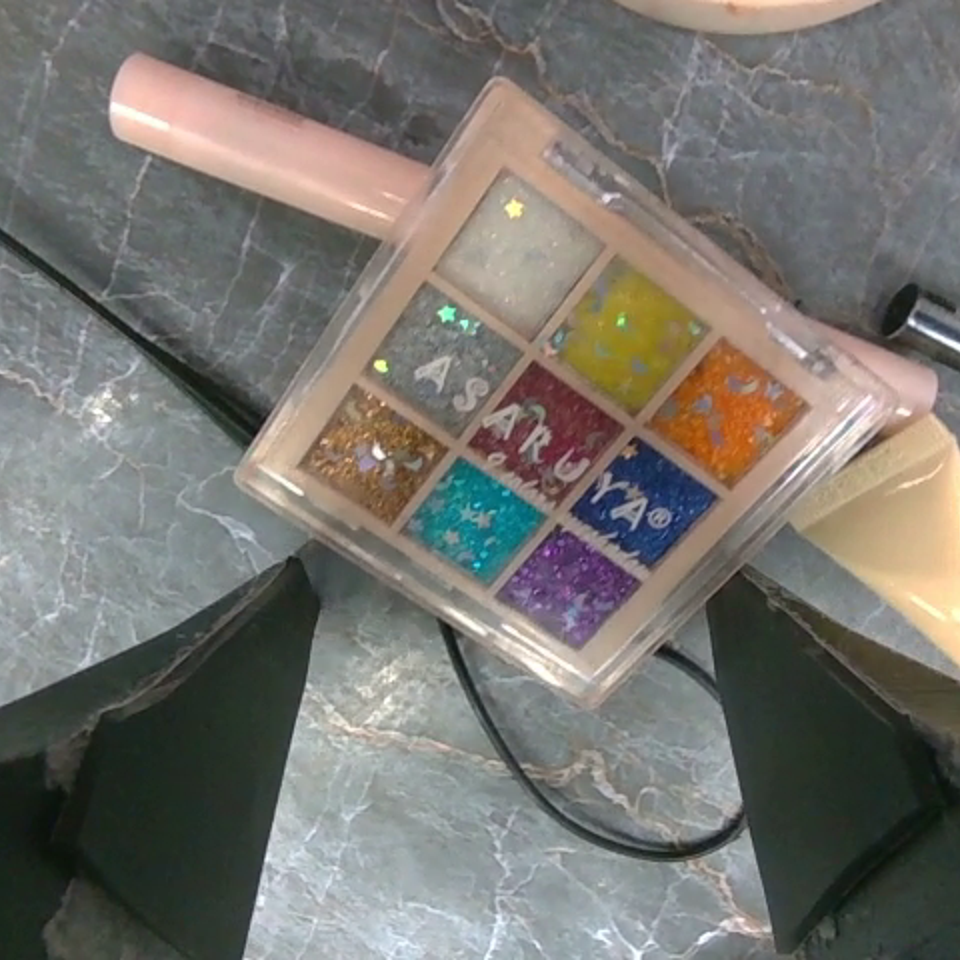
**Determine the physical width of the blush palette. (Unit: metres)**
0.071 meters

